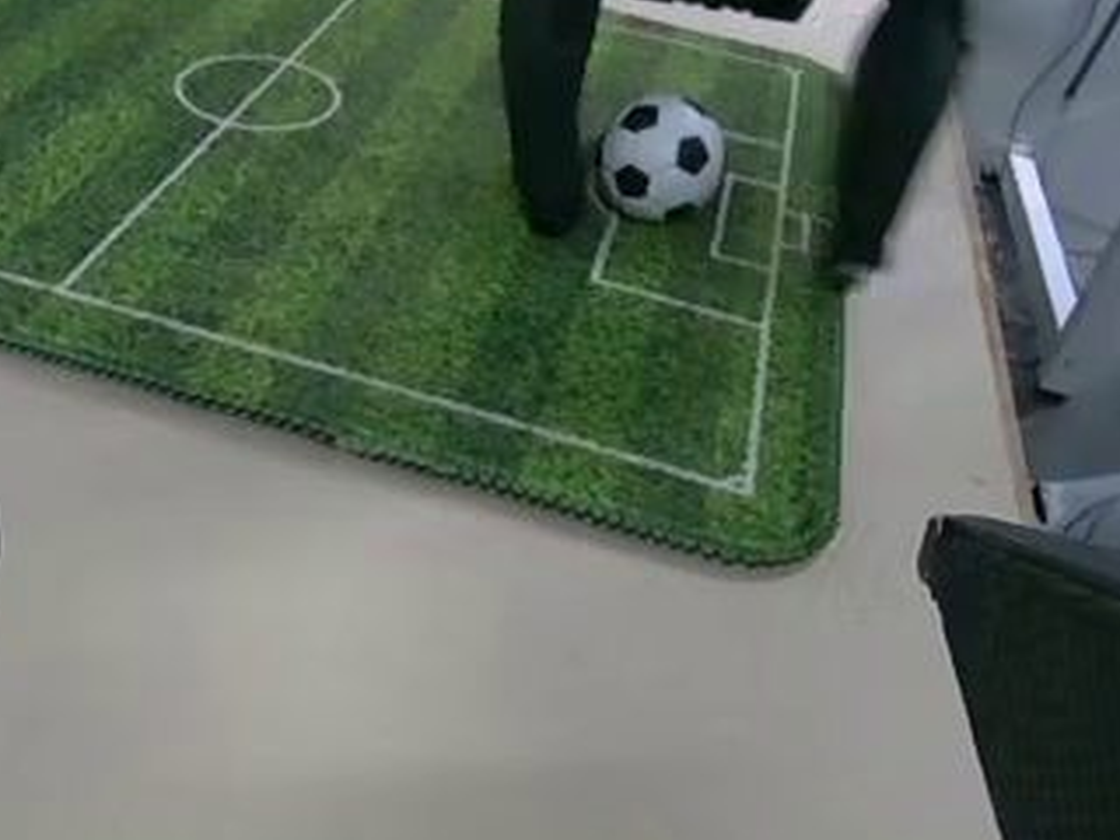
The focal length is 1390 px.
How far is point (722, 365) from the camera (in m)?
0.222
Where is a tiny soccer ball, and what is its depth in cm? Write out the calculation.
Location: (663, 148)
Edge pixels: (600, 157), (722, 157)
Size in pixels = 722 − 600 = 122 px
Real size ≈ 2.3 cm
Depth = focal length × real size / size in pixels = 1390 × 2.3 / 122 = 26.2 cm
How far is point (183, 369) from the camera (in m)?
0.202
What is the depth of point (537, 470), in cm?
19.5
